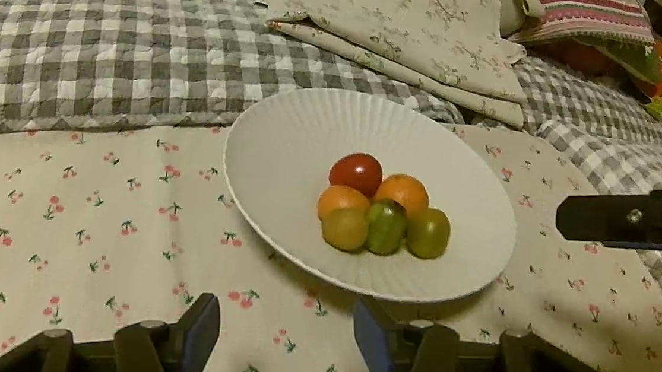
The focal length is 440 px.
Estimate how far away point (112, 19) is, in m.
0.35
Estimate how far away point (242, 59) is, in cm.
37.3
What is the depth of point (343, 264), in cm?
25.4
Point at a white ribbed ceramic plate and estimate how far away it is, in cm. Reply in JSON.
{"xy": [281, 150], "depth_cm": 32.3}
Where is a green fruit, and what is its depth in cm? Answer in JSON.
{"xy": [430, 231], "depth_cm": 27.0}
